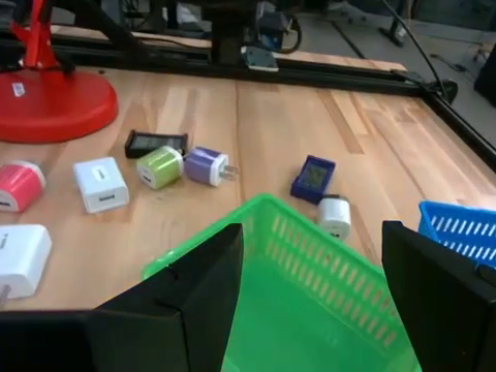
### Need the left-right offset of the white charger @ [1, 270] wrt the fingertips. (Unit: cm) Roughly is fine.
19 cm to the left.

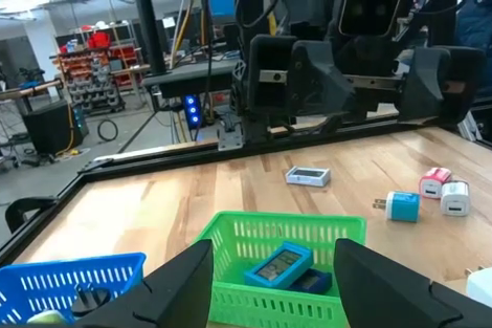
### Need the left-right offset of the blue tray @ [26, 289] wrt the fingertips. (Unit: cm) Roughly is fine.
22 cm to the left.

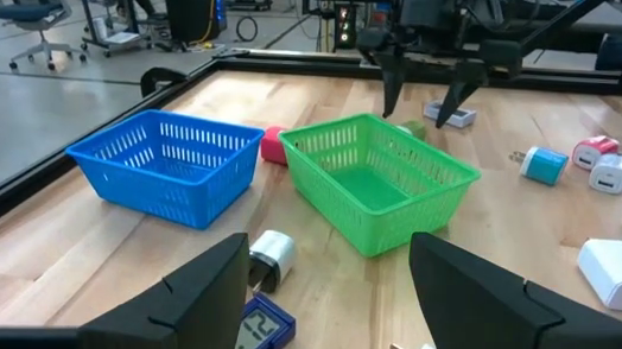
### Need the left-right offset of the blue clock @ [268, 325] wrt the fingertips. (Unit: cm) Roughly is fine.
3 cm to the left.

